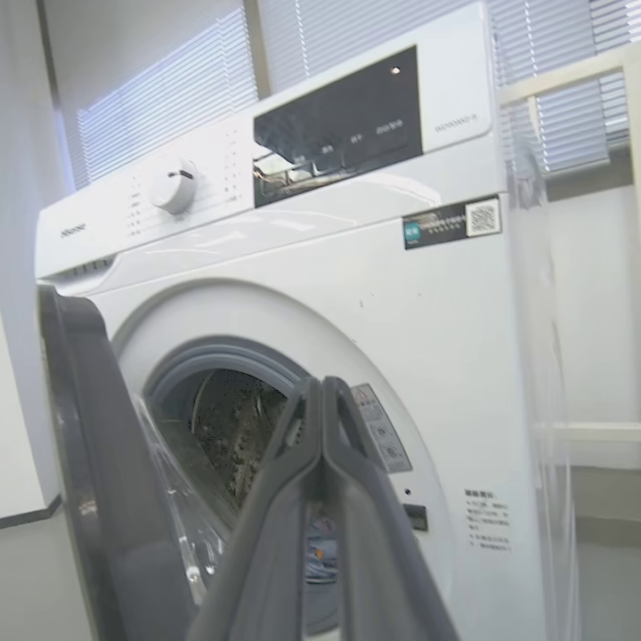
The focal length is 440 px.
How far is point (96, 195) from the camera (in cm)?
43.9
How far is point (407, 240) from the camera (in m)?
0.290
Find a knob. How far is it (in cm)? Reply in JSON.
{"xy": [172, 192], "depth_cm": 36.7}
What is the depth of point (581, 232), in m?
0.941
